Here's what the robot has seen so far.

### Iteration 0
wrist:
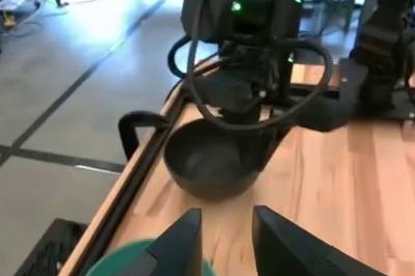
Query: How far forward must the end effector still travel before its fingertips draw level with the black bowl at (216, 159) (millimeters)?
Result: 413

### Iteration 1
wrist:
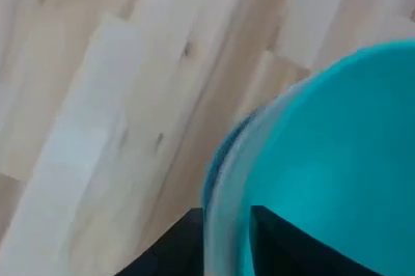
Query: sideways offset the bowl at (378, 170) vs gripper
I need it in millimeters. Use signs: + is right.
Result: 88
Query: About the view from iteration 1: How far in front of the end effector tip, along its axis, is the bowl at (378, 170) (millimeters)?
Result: 71
